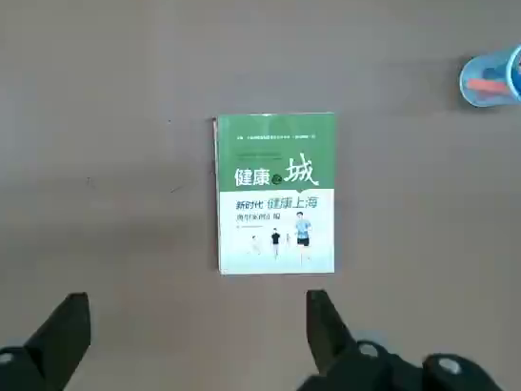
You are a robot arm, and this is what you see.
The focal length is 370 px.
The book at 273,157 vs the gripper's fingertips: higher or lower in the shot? higher
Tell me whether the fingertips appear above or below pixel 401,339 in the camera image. above
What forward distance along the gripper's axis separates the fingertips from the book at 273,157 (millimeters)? 396 millimeters
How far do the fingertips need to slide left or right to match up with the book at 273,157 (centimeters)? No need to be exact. 8 centimeters right
